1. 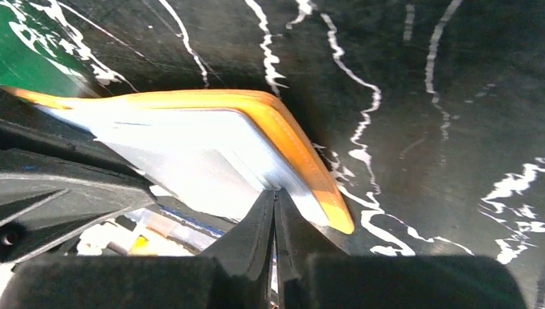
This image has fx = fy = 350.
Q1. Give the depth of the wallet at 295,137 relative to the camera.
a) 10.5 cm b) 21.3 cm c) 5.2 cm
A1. a)

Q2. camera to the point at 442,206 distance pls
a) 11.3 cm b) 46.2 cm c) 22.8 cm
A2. a)

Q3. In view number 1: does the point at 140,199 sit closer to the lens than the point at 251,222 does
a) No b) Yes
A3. a)

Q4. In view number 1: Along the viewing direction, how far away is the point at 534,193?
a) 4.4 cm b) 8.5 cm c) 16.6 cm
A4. b)

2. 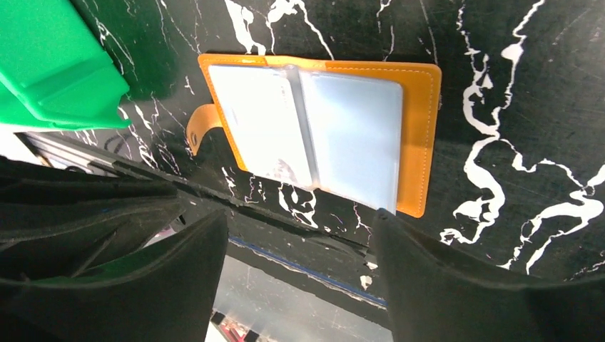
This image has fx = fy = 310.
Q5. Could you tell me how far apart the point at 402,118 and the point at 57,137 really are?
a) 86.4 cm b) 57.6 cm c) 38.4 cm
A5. b)

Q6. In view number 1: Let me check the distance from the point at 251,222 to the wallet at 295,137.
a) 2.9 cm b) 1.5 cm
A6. a)

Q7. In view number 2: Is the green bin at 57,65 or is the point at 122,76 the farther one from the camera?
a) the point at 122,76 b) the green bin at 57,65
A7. a)

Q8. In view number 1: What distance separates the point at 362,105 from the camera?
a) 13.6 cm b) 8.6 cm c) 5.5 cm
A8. b)

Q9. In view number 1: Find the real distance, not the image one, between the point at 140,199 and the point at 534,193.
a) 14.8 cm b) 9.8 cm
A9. a)

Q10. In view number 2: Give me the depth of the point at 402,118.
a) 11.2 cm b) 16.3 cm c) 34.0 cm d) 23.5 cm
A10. b)

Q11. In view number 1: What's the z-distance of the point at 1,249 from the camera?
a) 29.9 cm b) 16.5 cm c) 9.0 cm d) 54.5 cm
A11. b)

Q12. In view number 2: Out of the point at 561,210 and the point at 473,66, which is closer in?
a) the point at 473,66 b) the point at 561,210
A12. a)

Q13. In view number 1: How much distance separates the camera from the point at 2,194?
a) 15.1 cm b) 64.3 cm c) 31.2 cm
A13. a)

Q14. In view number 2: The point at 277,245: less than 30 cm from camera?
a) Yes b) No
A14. b)

